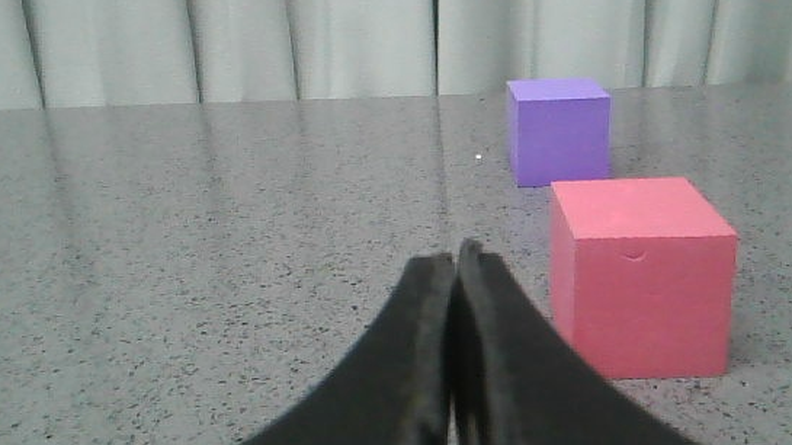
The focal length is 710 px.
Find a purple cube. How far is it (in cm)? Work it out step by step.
Pixel: (557, 117)
Opposite edges: (509, 132), (608, 132)
Apparent span = 608 - 509 = 99 px
Real span: about 6.4 cm
Distance = focal length * real span / apparent span = 710 * 6.4 / 99 = 45.9 cm
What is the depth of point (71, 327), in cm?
32.6
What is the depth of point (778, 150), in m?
0.53
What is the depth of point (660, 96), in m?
0.70
